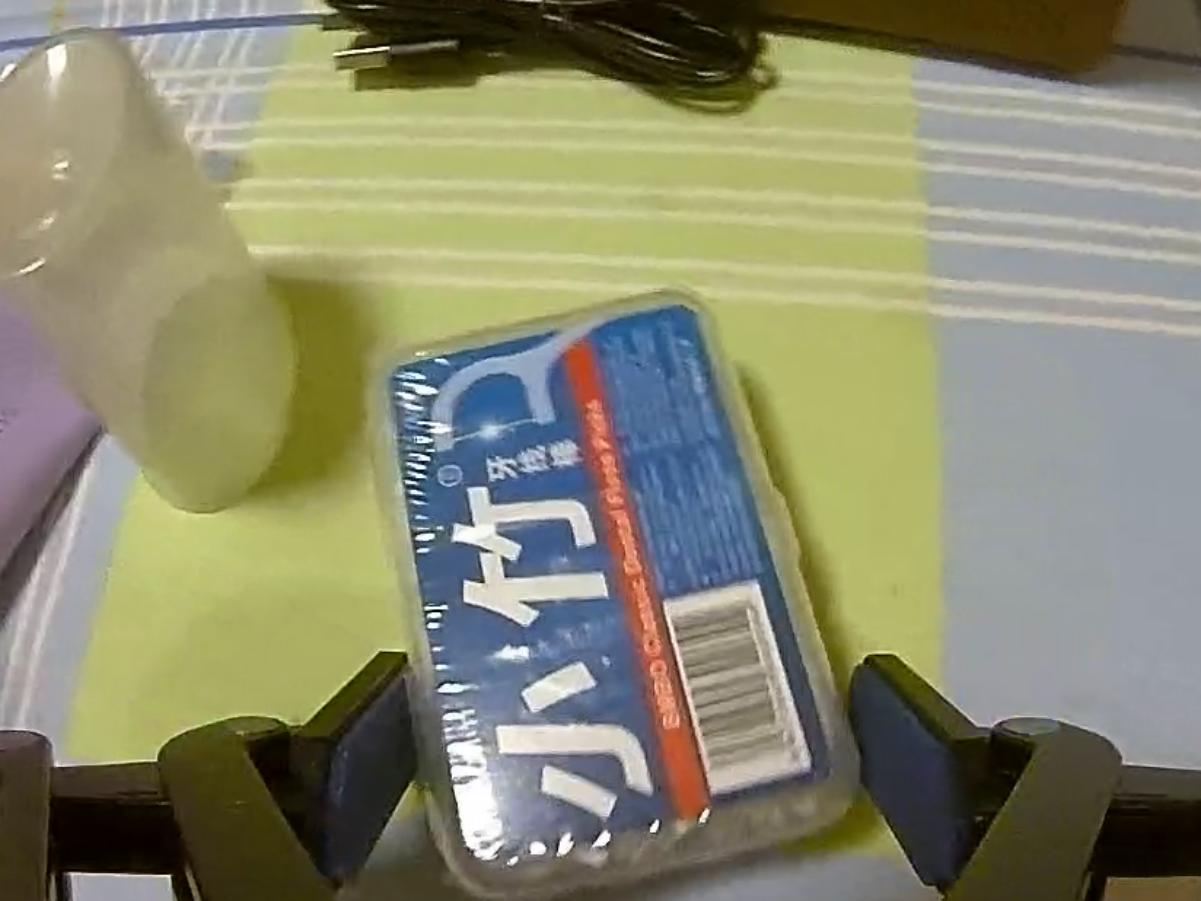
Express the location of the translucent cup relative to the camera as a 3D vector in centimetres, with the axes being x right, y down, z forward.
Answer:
-7.5, -2.8, 13.3
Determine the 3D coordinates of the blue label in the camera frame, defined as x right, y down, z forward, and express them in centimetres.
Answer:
-0.2, 2.9, 12.6
